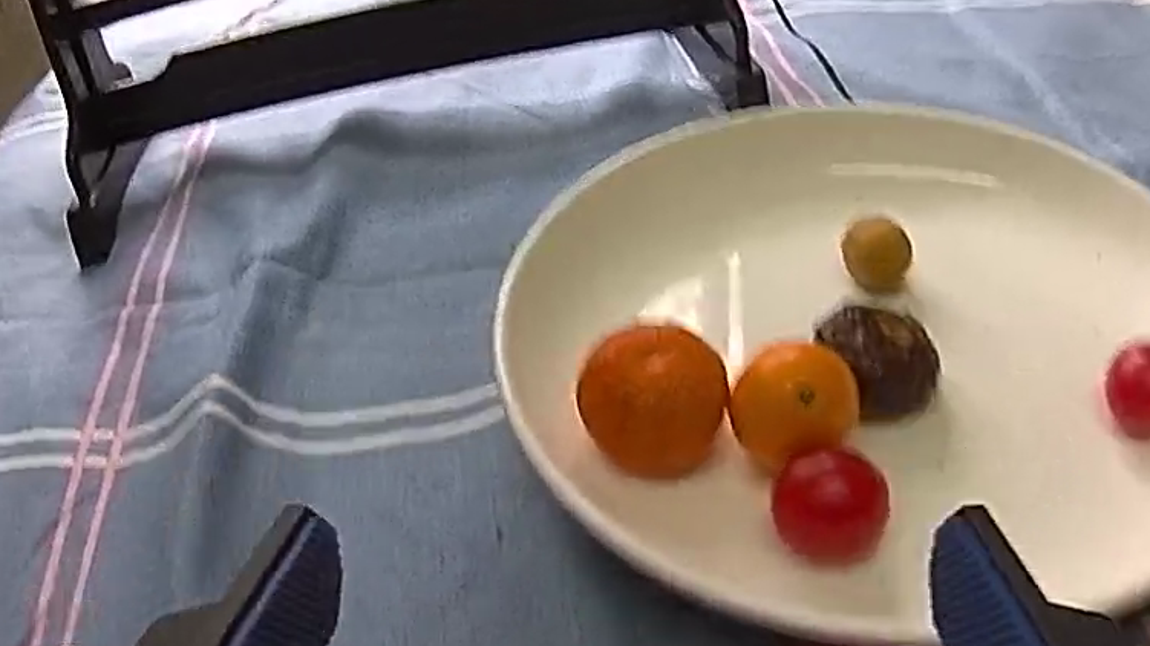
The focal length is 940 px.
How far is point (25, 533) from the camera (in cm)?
26.6
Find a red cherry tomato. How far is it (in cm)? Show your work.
Position in the image: (829, 499)
Endpoints: (771, 506), (888, 506)
Apparent size = 888 - 771 = 117 px
Real size: about 3.1 cm
Distance = focal length * real size / apparent size = 940 * 3.1 / 117 = 24.9 cm
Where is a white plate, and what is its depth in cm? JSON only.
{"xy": [1049, 257], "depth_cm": 34.3}
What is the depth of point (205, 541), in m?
0.250
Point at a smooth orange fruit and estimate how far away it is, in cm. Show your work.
Position in the image: (650, 388)
Endpoints: (652, 323), (652, 476)
Apparent size = 476 - 323 = 153 px
Real size: about 4.4 cm
Distance = focal length * real size / apparent size = 940 * 4.4 / 153 = 27.0 cm
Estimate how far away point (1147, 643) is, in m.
0.216
